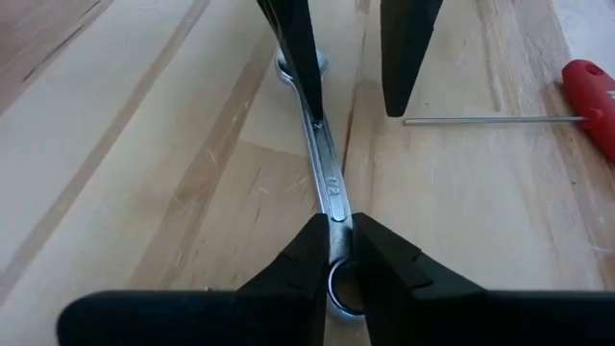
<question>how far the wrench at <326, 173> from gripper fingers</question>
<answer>0.8 in</answer>
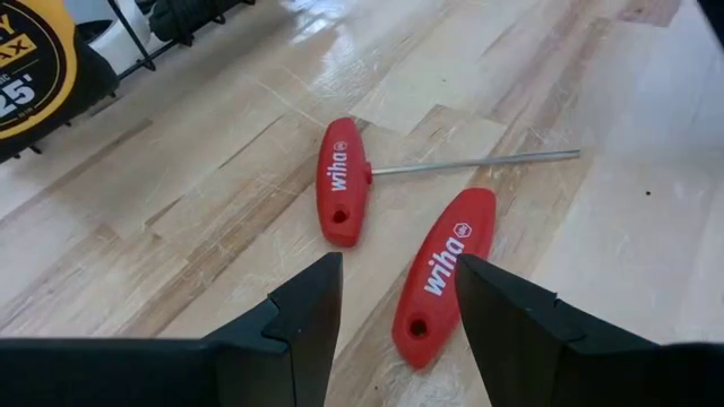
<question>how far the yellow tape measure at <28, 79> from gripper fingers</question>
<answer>6.5 in</answer>
